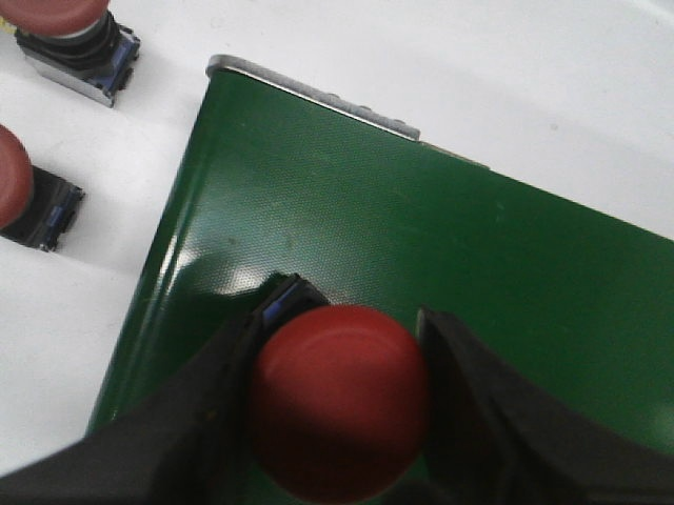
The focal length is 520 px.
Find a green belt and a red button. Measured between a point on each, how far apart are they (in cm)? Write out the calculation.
Green belt: pixel (441, 275), depth: about 19.5 cm
Red button: pixel (340, 406), depth: about 10.1 cm
Difference in the image plane: about 4.2 cm
Depth difference = 19.5 - 10.1 = 9.4 cm
Distance = sqrt(difference in the image plane^2 + depth difference^2) = sqrt(4.2^2 + 9.4^2) = 10.3 cm
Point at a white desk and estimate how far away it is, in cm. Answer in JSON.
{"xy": [96, 315], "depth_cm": 22.6}
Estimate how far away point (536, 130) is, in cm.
29.3
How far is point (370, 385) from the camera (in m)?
0.103
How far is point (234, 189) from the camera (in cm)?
17.8
